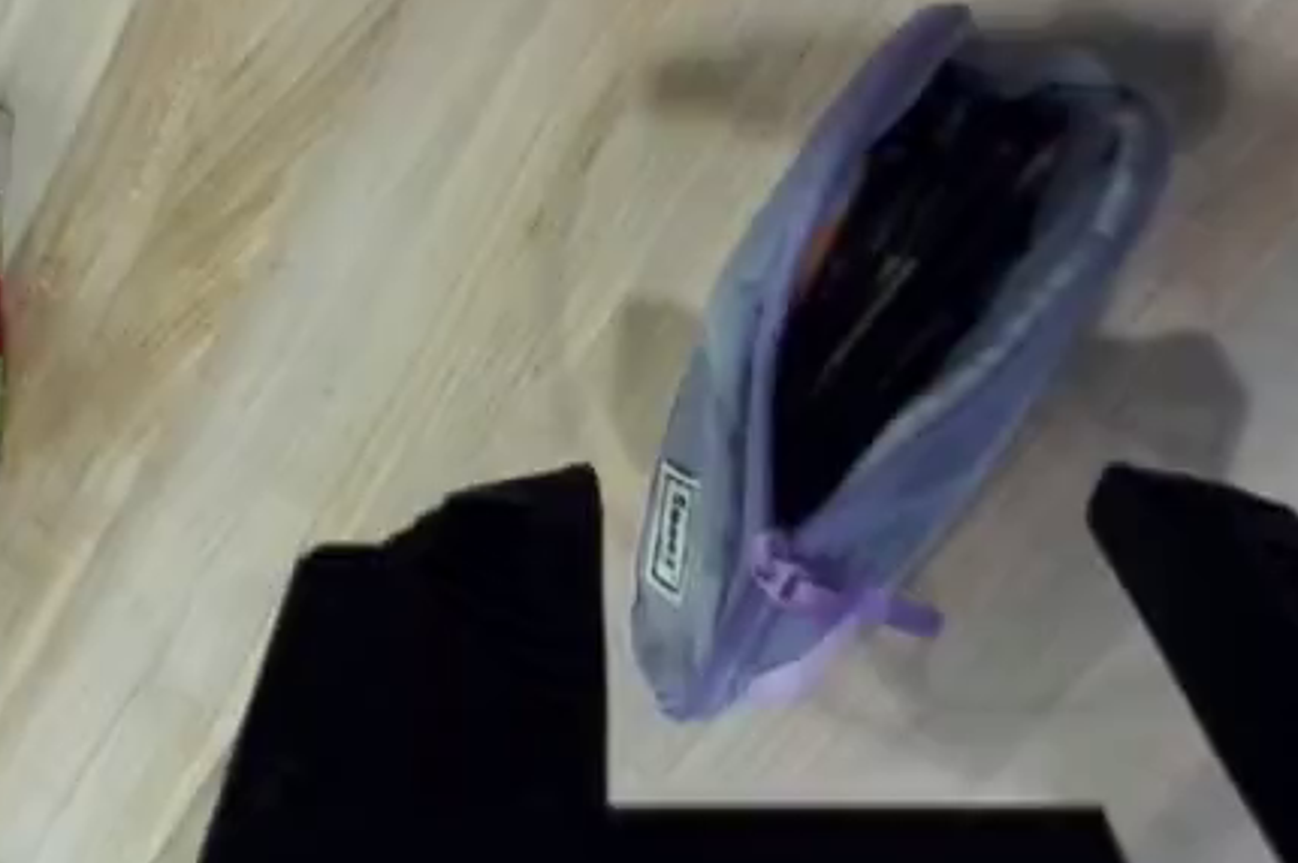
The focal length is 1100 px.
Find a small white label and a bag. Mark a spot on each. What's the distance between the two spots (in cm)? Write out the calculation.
Small white label: at (677, 493), depth ≈ 32.7 cm
Bag: at (973, 182), depth ≈ 31.4 cm
Difference in the image plane ≈ 12.3 cm
Depth difference = 32.7 - 31.4 = 1.3 cm
Total distance = sqrt(difference in the image plane^2 + depth difference^2) = sqrt(12.3^2 + 1.3^2) = 12.4 cm
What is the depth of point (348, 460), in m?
0.417
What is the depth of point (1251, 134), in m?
0.323
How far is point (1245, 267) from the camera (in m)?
0.329
